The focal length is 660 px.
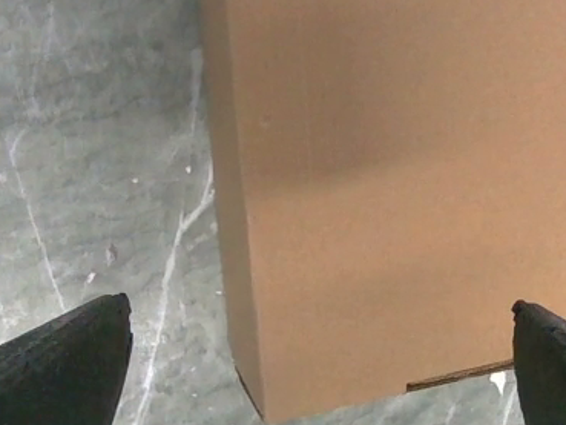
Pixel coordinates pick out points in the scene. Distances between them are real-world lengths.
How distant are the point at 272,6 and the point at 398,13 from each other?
4.7 centimetres

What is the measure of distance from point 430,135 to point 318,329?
8.6cm

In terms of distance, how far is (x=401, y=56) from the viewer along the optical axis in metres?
0.244

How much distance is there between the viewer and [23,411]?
0.339 feet

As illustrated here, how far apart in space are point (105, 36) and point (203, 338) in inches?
5.42

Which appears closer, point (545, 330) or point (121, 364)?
point (545, 330)

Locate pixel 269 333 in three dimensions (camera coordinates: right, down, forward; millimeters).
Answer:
(-4, 45, 247)

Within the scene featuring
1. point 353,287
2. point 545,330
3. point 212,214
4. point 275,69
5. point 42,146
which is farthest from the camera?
point 212,214

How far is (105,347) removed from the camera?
0.138 metres

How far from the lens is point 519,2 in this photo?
252 millimetres

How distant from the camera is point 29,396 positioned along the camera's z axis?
0.105 meters

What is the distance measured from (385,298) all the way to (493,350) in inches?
2.28

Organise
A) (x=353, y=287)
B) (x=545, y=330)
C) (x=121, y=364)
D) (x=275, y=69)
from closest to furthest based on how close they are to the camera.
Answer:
(x=545, y=330) → (x=121, y=364) → (x=275, y=69) → (x=353, y=287)

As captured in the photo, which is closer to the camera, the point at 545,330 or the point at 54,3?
the point at 545,330

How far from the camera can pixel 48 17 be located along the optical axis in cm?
27.3

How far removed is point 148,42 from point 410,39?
110 mm

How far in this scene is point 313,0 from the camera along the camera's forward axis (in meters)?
0.233

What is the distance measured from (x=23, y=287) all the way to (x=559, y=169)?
230mm

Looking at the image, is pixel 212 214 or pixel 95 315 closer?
pixel 95 315

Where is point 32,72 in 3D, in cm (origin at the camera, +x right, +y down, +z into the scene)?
(-9.8, -5.5, 27.4)

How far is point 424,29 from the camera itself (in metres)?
0.244

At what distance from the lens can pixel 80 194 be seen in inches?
11.26

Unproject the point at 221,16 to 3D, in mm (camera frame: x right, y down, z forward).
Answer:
(-21, -68, 236)
